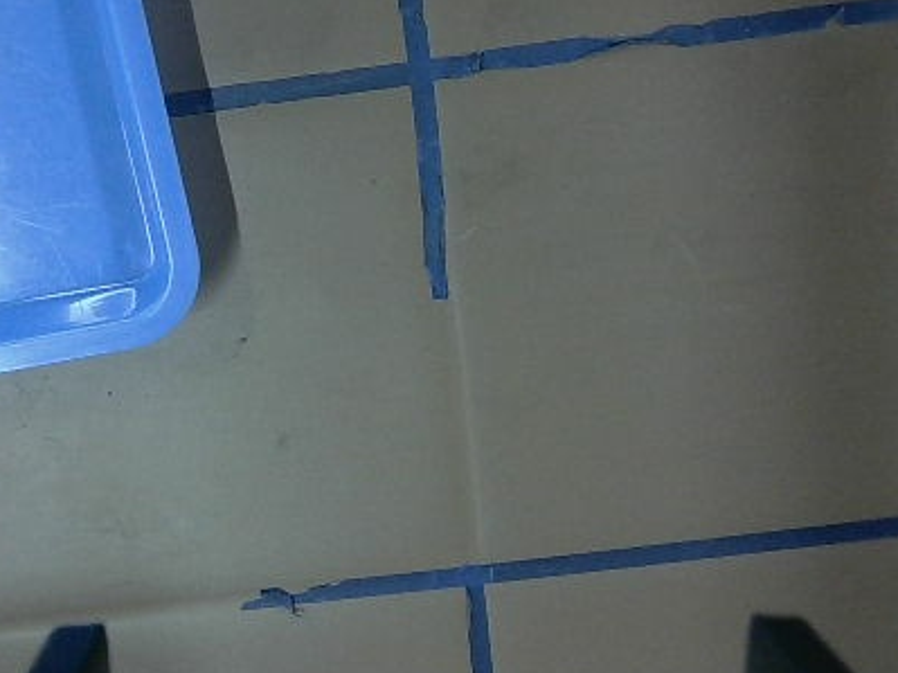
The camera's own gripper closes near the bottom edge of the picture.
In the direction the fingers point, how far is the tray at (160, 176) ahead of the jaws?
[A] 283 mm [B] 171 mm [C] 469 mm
A
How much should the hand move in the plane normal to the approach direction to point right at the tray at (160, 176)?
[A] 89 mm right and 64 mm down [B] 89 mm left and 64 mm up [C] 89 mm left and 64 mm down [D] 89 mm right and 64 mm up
B
